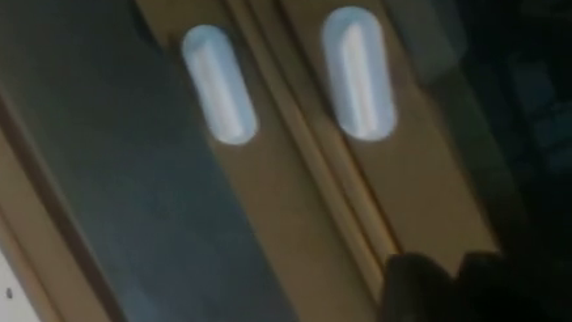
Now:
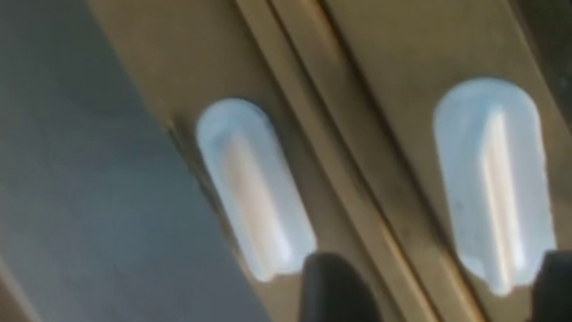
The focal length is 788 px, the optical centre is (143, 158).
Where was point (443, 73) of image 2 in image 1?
[328, 4]
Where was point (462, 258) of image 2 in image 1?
[341, 124]
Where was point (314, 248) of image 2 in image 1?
[255, 125]
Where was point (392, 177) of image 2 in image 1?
[299, 72]
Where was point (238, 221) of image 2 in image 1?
[205, 101]
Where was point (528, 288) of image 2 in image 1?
[379, 142]
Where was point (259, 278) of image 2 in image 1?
[217, 139]
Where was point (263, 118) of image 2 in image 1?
[224, 37]
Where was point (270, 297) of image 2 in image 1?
[226, 162]
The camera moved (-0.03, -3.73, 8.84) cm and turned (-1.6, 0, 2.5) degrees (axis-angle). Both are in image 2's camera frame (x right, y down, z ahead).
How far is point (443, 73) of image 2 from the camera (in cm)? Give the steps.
Same point in image 1: (328, 4)
Lens distortion: small
Without the rotation = (328, 4) rotated by (1.6, 0, -2.5) degrees = (322, -27)
Shift in x = 322 - 443 = -121 px
Pixels from centre = 322 - 143 = 179 px
Depth = (focal length * move right - pixels from centre * move ahead) / shift = (788 * (-0.03) - 179 * 8.84) / (-121) = (-23.64 - 1582.36) / (-121) = -1606 / (-121) = 13.3 cm
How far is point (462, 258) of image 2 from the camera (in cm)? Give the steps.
Same point in image 1: (341, 124)
Lens distortion: small
Without the rotation = (341, 124) rotated by (1.6, 0, -2.5) degrees = (339, 93)
Shift in y = 93 - 258 = -165 px
Pixels from centre = 93 - 158 = -65 px
Depth = (focal length * move down - pixels from centre * move ahead) / shift = (788 * (-3.73) - (-65) * 8.84) / (-165) = (-2939.24 - (-574.6)) / (-165) = -2364.64 / (-165) = 14.3 cm
